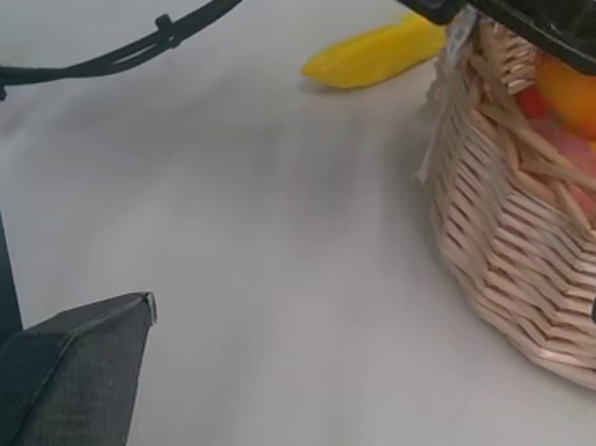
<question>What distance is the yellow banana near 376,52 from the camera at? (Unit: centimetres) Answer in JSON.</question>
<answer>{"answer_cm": 38.8}</answer>
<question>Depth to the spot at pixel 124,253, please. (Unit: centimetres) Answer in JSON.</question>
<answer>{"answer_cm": 33.4}</answer>
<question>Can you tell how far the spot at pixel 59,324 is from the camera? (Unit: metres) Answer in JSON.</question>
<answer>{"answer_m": 0.081}</answer>
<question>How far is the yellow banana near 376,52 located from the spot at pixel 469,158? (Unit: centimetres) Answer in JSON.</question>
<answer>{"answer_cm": 15.3}</answer>
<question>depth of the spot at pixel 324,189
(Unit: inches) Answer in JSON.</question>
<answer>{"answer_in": 13.9}</answer>
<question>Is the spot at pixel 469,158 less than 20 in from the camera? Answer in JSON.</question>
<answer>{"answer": true}</answer>
